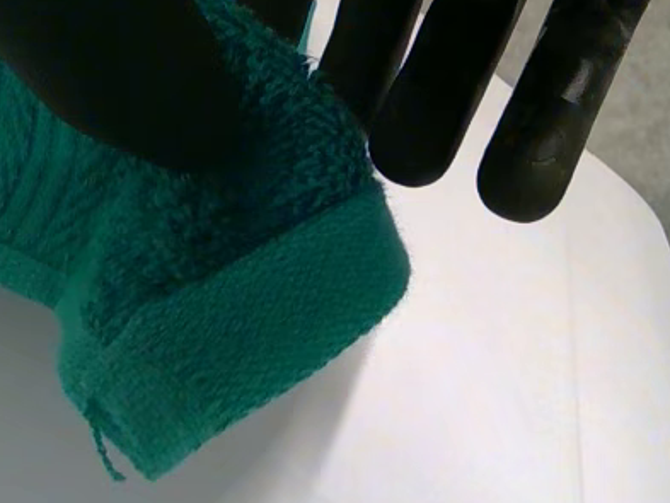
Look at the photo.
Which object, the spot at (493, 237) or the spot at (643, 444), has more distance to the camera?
The spot at (493, 237)
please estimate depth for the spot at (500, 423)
24.8 cm
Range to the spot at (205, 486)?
15.8 cm
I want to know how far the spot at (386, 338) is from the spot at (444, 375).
2.6 cm
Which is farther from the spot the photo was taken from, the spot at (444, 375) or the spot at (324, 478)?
The spot at (444, 375)
